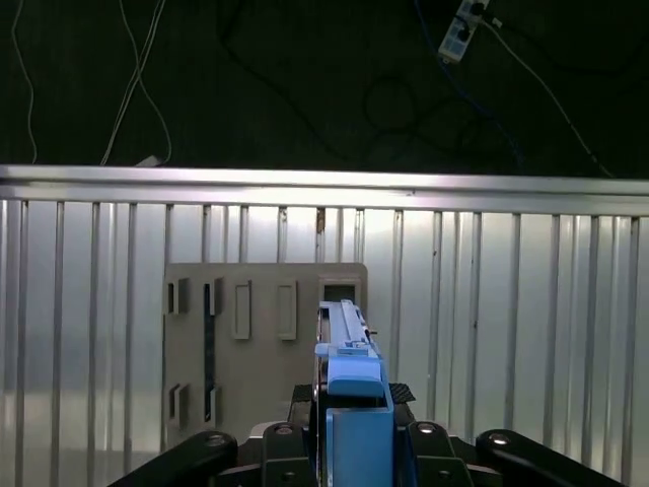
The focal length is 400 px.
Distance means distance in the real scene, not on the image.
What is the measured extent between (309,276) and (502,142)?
3.404 ft

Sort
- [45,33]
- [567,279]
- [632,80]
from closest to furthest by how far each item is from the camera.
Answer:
[567,279] → [632,80] → [45,33]

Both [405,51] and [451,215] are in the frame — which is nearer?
[451,215]

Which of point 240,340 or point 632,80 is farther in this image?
point 632,80

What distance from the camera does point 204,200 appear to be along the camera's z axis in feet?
1.376

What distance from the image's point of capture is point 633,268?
0.401 meters

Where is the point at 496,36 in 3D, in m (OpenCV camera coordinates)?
(0.525, -0.638, 1.201)

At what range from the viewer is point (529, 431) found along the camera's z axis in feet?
1.329

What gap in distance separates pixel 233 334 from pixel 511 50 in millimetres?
1240

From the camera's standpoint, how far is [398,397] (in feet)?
0.482

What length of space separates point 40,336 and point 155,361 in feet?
0.423

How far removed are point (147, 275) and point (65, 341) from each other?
0.114 m

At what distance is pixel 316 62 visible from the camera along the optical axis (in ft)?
4.042

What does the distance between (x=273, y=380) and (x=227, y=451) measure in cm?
31.7

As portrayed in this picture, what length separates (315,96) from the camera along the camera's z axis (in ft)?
4.047

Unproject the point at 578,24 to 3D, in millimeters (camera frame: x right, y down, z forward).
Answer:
(768, -668, 1192)

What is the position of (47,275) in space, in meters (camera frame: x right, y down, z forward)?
(-0.293, 0.029, 0.425)

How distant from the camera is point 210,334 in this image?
39.8 cm

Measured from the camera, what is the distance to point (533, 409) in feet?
1.329

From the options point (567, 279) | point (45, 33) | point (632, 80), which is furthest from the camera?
point (45, 33)

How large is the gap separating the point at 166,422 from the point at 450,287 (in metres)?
0.319

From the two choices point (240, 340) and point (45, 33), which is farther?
point (45, 33)

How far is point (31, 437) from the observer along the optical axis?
0.427 m
